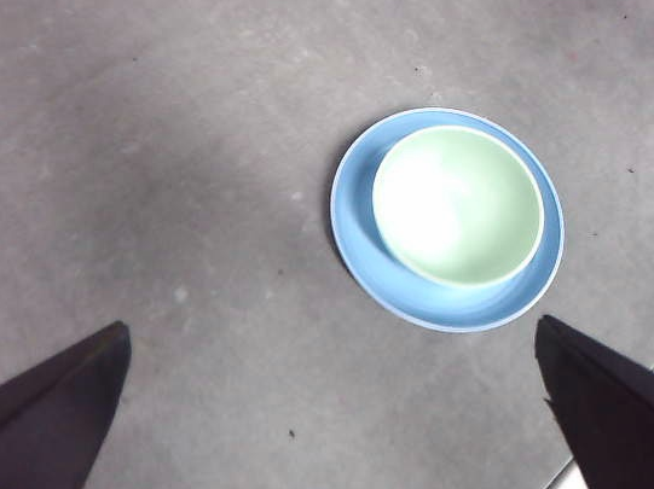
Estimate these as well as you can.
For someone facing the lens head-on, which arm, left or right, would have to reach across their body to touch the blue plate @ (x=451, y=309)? Right.
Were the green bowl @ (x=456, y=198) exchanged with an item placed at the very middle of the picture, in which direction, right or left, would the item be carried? Right.
